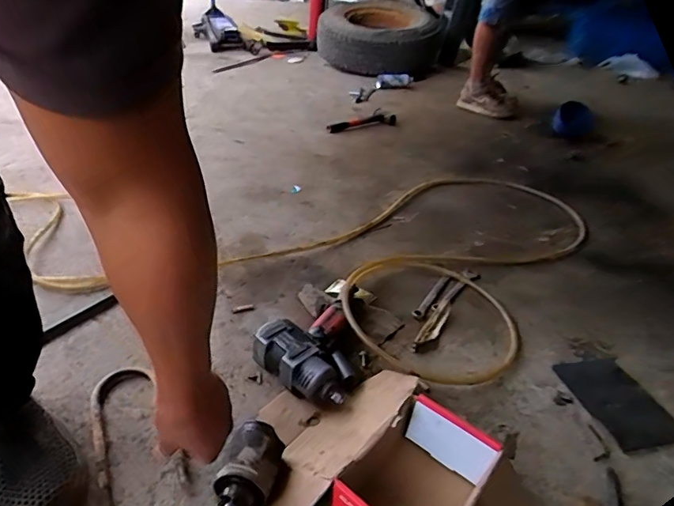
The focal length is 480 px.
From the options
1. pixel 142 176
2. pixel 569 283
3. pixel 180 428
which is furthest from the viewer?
pixel 569 283

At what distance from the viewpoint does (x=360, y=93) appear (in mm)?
2243

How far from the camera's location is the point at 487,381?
82.5 cm

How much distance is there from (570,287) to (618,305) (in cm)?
10.1

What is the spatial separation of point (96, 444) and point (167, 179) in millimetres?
528

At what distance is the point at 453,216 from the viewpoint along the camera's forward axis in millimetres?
1399

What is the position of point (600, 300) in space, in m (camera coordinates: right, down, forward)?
(0.576, 0.103, 1.076)

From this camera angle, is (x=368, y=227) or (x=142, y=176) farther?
(x=368, y=227)

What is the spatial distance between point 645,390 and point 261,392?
0.68m

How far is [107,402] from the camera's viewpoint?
0.71m

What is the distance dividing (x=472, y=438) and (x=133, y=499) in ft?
1.48

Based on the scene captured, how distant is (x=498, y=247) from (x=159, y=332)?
1.04 meters

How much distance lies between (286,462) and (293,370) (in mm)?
131

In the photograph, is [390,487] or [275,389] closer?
[390,487]

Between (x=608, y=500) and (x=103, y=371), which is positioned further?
(x=103, y=371)

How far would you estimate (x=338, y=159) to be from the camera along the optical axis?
1.62 metres

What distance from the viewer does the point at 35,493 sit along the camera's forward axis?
1.799ft

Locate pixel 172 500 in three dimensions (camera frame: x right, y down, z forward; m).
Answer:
(-0.212, 0.318, 0.603)

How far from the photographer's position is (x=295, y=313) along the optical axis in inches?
36.69

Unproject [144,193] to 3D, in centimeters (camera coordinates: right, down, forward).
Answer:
(-11.6, -3.6, 28.1)

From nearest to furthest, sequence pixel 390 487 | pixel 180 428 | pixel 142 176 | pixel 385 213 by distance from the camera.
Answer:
pixel 142 176
pixel 180 428
pixel 390 487
pixel 385 213

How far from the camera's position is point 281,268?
3.474 ft

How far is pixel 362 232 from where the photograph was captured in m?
1.22
